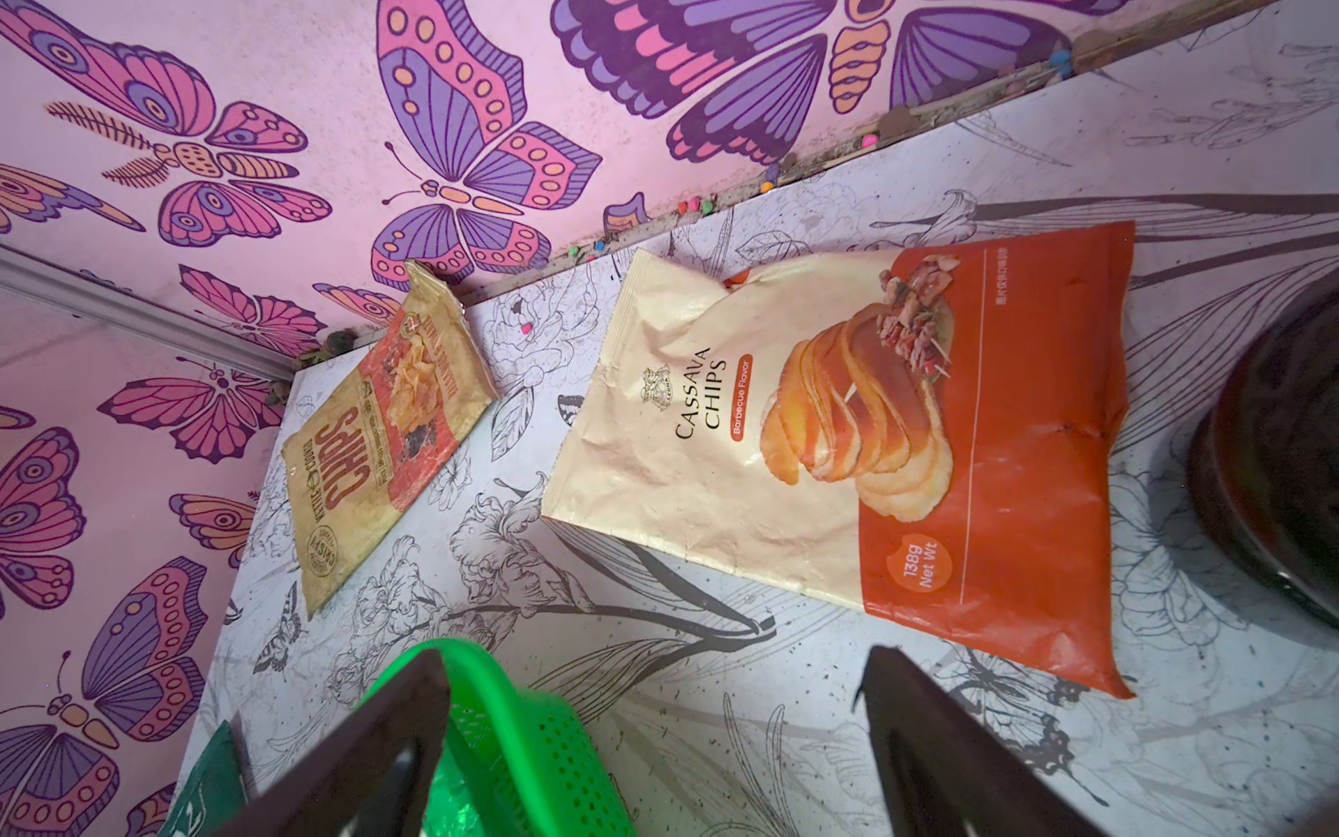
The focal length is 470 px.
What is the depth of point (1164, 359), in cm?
21.2
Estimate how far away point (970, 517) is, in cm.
21.3
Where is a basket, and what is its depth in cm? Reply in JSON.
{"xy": [523, 757], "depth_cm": 19.8}
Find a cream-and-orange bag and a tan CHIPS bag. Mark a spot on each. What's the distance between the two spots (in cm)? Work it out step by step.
Cream-and-orange bag: pixel (848, 423), depth ≈ 25.5 cm
Tan CHIPS bag: pixel (365, 455), depth ≈ 47.3 cm
Offset in the image plane ≈ 39.9 cm
Depth offset = 47.3 − 25.5 = 21.8 cm
Straight-line distance = √(offset in the image plane² + depth offset²) = √(39.9² + 21.8²) = 45.5 cm
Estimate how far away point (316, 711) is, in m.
0.422
